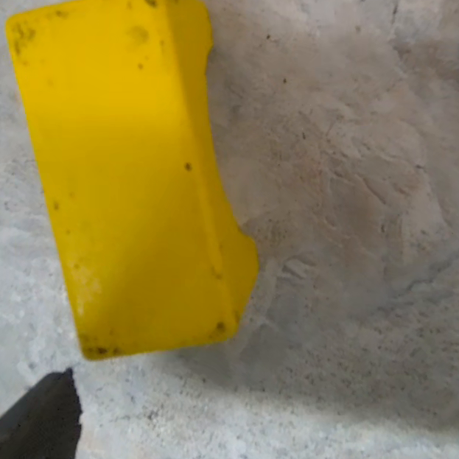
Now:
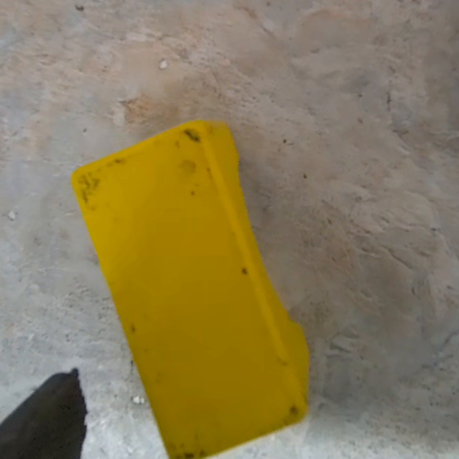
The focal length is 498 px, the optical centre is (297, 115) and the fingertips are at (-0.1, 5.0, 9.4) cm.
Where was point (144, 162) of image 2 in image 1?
[89, 19]
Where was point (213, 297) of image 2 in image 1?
[150, 188]
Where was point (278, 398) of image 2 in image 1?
[207, 311]
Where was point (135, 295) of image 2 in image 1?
[63, 169]
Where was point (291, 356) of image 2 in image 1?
[227, 269]
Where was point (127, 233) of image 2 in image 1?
[61, 99]
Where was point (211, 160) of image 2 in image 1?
[166, 31]
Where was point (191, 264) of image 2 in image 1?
[131, 148]
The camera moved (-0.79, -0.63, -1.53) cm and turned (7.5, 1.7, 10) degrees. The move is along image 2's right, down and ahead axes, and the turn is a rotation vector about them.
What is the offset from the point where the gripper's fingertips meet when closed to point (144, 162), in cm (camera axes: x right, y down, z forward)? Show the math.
Match in image 1: (89, 19)
Lens distortion: small
Without the rotation = (89, 19) rotated by (-7.5, -1.7, -10) degrees = (66, 123)
Shift in x = 66 − 144 = -78 px
Pixels from centre = 66 − 297 = -231 px
Depth = (focal length × move right − pixels from centre × move ahead) / shift = (498 × (-0.79) − (-231) × (-1.53)) / (-78) = (-393.42 − 353.43) / (-78) = -746.85 / (-78) = 9.6 cm
Right of the camera = (x − centre x) × depth / focal length = (144 − 297) × 9.6 / 498 = -2.9 cm
Down from the camera = (y − centre y) × depth / focal length = (162 − 115) × 9.6 / 498 = 0.9 cm
Offset = (right, down, depth) − fingertips = (-2.9, 0.9, 9.6) − (-0.1, 5.0, 9.4) = (-2.8, -4.1, 0.2) cm
Between the fingers? no
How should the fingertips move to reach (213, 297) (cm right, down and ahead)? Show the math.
Match in image 1: (150, 188)
Lens distortion: small
Without the rotation = (150, 188) rotated by (-7.5, -1.7, -10) degrees = (150, 284)
Shift in x = 150 − 213 = -63 px
Pixels from centre = 150 − 297 = -147 px
Depth = (focal length × move right − pixels from centre × move ahead) / shift = (498 × (-0.79) − (-147) × (-1.53)) / (-63) = (-393.42 − 224.91) / (-63) = -618.33 / (-63) = 9.8 cm
Right of the camera ≈ -1.7 cm
Down from the camera ≈ 3.3 cm
Offset = (right, down, depth) − fingertips = (-1.7, 3.3, 9.8) − (-0.1, 5.0, 9.4) = (-1.6, -1.7, 0.4) cm
Between the fingers? maybe
